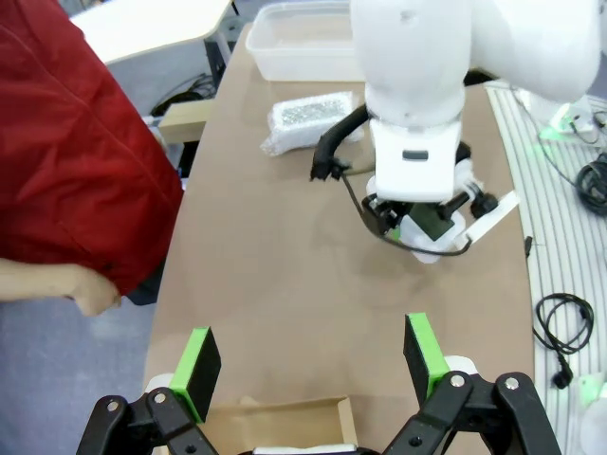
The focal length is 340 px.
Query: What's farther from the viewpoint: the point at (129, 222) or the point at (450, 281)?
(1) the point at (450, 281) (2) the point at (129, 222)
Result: (2)
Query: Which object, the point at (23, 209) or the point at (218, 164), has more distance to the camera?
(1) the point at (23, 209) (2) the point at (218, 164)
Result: (2)
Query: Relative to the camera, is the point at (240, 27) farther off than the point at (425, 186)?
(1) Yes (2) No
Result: (1)
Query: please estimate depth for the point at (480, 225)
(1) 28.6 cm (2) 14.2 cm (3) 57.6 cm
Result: (1)
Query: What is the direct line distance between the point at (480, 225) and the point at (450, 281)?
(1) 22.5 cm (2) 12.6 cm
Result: (1)
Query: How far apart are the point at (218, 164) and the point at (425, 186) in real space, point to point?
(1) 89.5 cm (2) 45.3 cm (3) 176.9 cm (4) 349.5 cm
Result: (2)
